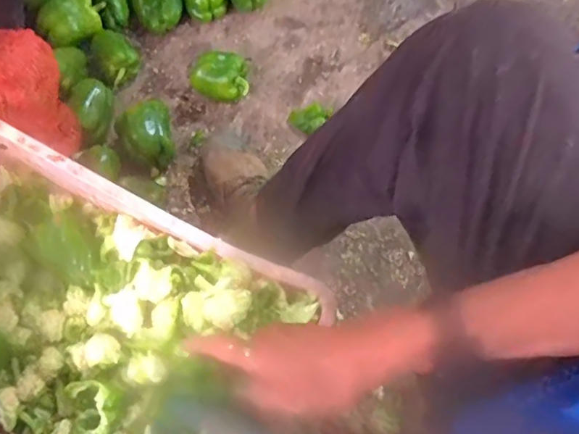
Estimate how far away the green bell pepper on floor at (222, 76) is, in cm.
94.0
